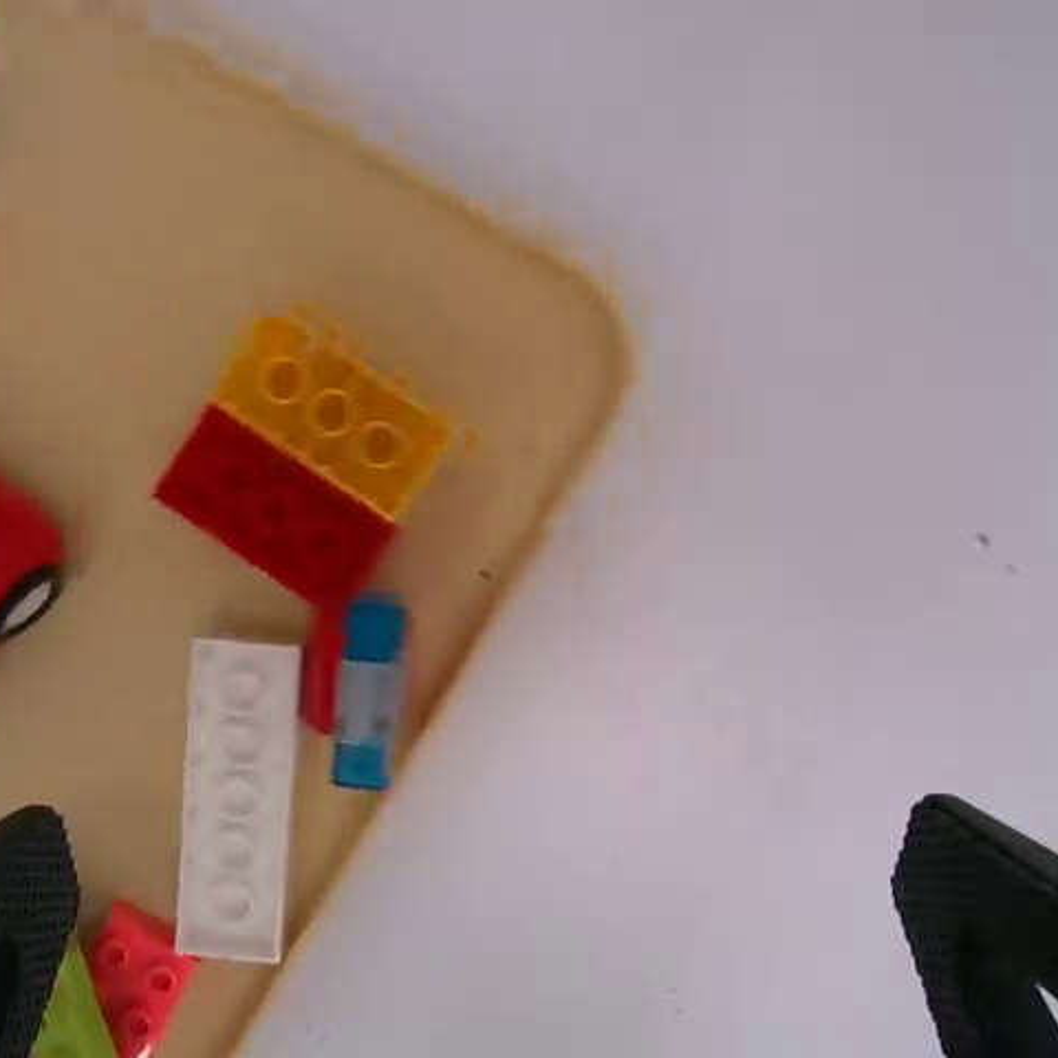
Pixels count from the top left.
**Splitting the photo down the middle, which half would be wrong to throw away if the dark red brick @ (276, 503) is needed, right or left?**
left

**If you stood in front of the camera looking at it, would the long white brick @ (239, 799) be on your left?**
no

**After exchanging the two side halves of this picture, would the left half contain the long white brick @ (239, 799)?**
no

**To hide the dark red brick @ (276, 503), which half of the photo should you cover, the left or right?**
left

